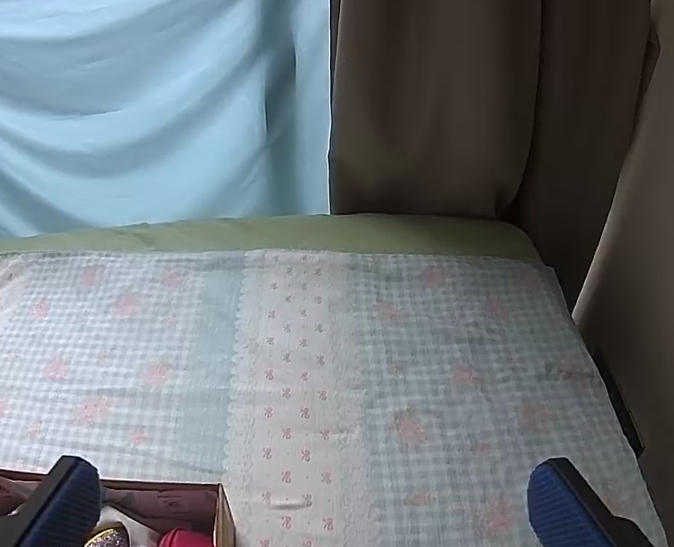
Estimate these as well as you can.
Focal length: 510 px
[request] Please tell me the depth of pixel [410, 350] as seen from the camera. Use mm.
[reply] Estimated at 730 millimeters.
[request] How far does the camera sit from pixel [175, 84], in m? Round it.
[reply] Its depth is about 1.02 meters.
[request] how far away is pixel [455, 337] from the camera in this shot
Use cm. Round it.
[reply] About 75 centimeters.
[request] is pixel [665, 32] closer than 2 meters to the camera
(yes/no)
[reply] Yes
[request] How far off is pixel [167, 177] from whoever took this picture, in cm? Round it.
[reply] It's roughly 116 centimeters from the lens.
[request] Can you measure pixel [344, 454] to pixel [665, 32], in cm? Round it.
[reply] Approximately 85 centimeters.
